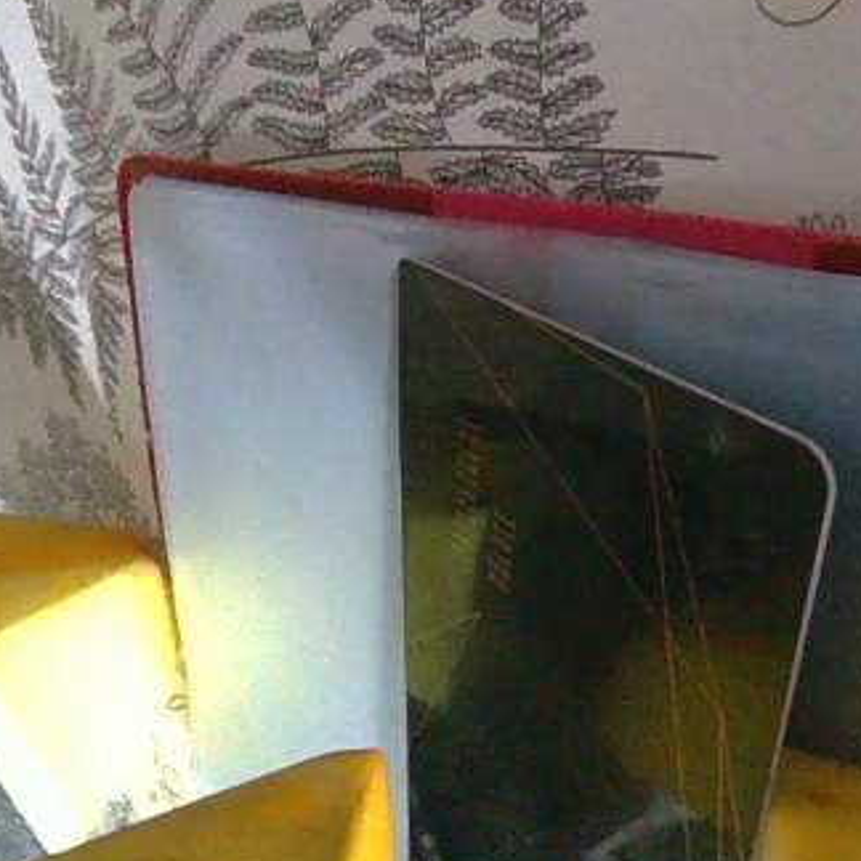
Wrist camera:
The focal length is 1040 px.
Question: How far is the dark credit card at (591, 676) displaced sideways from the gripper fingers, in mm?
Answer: right by 3 millimetres

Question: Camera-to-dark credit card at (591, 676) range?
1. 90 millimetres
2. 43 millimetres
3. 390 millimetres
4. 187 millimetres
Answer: 1

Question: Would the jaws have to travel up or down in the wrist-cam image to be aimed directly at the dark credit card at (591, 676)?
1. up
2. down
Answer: 1

